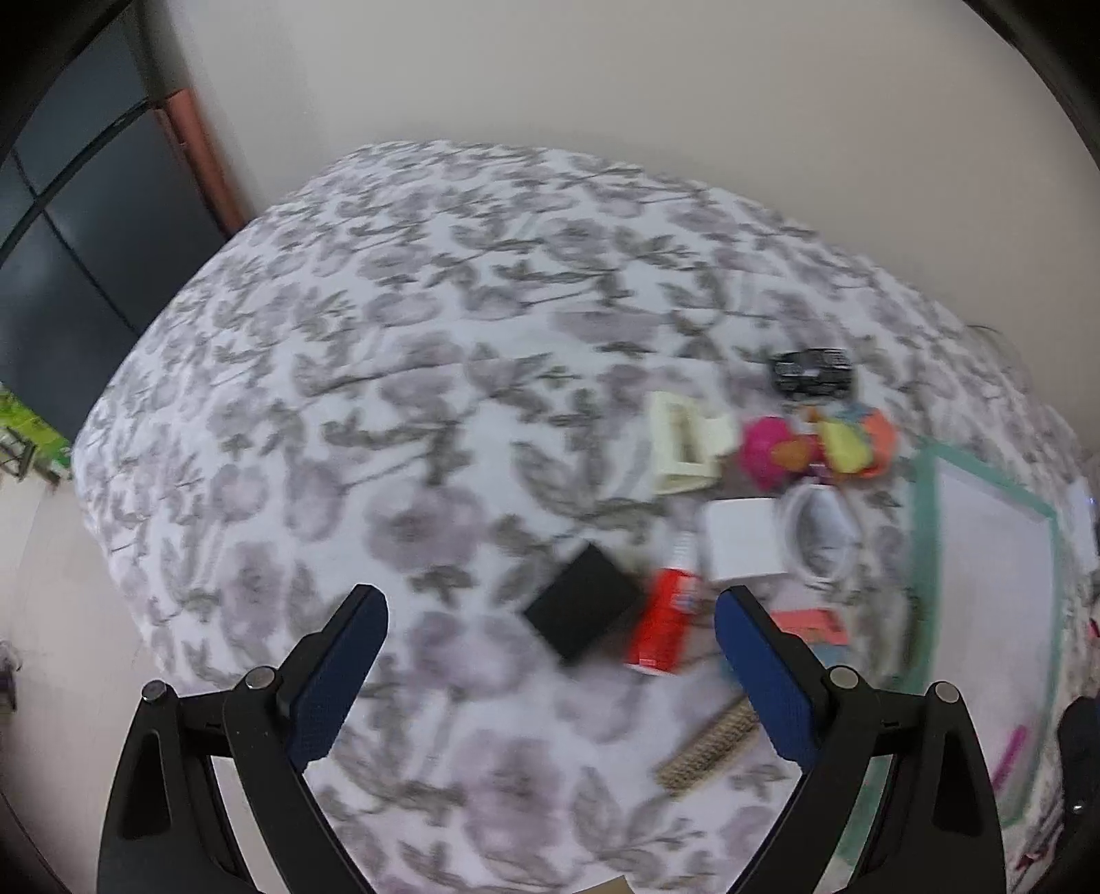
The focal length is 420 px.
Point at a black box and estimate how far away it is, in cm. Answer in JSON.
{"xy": [580, 612], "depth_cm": 18.5}
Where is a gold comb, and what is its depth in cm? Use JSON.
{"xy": [707, 750], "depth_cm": 16.3}
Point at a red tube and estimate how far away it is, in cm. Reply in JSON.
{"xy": [664, 629], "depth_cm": 18.4}
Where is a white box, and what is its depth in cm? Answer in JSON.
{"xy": [742, 540], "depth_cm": 19.6}
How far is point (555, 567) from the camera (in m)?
0.220
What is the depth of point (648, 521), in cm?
22.9
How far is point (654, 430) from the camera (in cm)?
22.2
